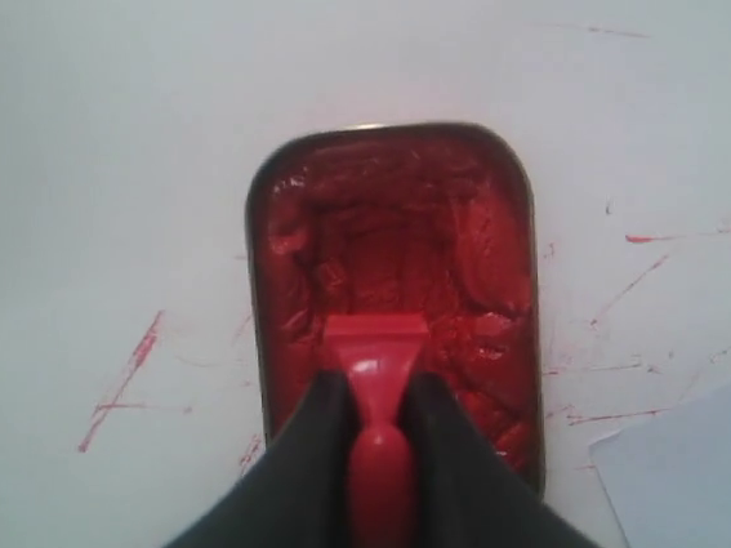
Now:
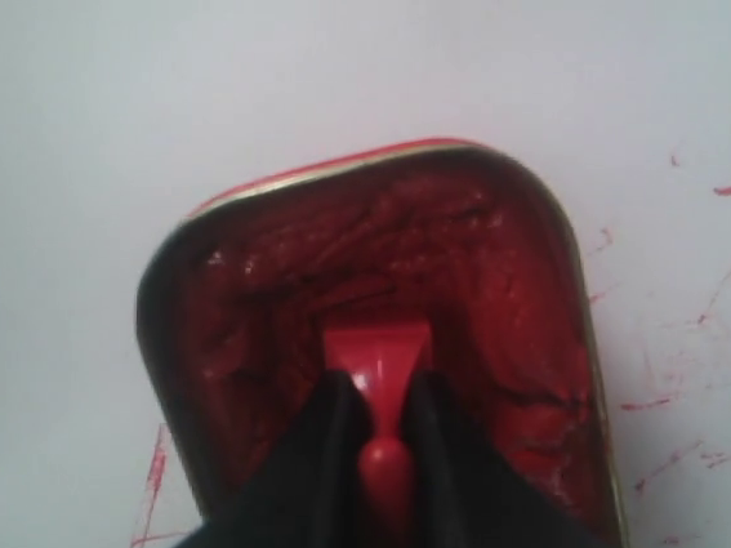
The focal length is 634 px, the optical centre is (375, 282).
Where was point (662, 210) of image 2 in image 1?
[590, 240]
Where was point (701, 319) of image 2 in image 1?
[593, 322]
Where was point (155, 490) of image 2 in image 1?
[137, 365]
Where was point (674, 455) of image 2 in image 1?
[551, 412]
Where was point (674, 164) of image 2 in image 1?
[607, 212]
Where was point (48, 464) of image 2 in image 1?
[34, 321]
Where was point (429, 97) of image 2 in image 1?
[457, 106]
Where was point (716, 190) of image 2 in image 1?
[626, 236]
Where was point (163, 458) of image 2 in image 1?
[153, 338]
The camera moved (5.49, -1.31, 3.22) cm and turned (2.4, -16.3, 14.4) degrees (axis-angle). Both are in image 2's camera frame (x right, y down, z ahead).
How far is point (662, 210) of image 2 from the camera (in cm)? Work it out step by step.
Same point in image 1: (590, 240)
Lens distortion: small
Without the rotation = (590, 240) rotated by (-2.4, 16.3, -14.4) degrees = (798, 177)
Disparity in x = 798 - 662 = 136 px
Pixels from centre = 798 - 375 = 423 px
Depth = (focal length × move right - pixels from centre × move ahead) / disparity = (634 × 5.49 - 423 × 3.22) / 136 = (3480.66 - 1362.06) / 136 = 2118.6 / 136 = 15.6 cm
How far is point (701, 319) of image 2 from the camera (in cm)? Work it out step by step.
Same point in image 1: (593, 322)
Lens distortion: small
Without the rotation = (593, 322) rotated by (-2.4, 16.3, -14.4) degrees = (830, 267)
Disparity in x = 830 - 701 = 129 px
Pixels from centre = 830 - 375 = 455 px
Depth = (focal length × move right - pixels from centre × move ahead) / disparity = (634 × 5.49 - 455 × 3.22) / 129 = (3480.66 - 1465.1) / 129 = 2015.56 / 129 = 15.6 cm
